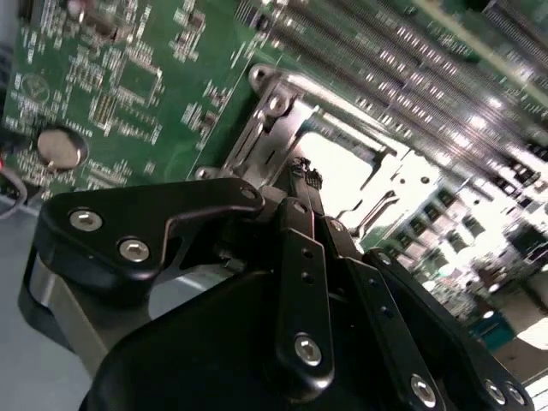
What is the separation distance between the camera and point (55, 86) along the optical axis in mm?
151

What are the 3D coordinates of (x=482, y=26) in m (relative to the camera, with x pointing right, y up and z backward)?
(0.082, 0.070, -0.132)

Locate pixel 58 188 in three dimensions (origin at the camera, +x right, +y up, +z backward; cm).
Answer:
(-11.4, 0.8, -17.9)

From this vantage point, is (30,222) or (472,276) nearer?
(30,222)

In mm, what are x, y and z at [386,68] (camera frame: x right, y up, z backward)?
(47, 56, -139)

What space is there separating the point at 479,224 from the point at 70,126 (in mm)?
211

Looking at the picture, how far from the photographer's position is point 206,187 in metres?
0.105

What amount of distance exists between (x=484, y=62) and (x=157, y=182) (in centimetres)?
15.8

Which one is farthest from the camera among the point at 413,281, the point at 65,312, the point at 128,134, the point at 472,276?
the point at 472,276

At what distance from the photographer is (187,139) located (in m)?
0.161

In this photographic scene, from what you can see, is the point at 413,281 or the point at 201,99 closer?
the point at 413,281

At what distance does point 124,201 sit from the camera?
0.083 metres

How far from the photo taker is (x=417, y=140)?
0.512ft

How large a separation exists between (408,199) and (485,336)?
0.117 meters

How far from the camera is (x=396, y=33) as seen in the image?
0.133 metres

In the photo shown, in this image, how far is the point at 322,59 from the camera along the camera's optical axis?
138 mm

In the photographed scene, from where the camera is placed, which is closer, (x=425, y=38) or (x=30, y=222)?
(x=425, y=38)

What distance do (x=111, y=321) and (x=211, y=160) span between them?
0.110 metres

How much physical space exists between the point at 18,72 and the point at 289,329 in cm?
16.5

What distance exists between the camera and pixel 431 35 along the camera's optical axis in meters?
0.133

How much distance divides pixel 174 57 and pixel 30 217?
11.4 cm

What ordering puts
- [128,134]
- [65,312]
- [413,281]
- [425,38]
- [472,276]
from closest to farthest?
[65,312]
[413,281]
[425,38]
[128,134]
[472,276]

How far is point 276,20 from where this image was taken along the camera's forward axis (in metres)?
0.129
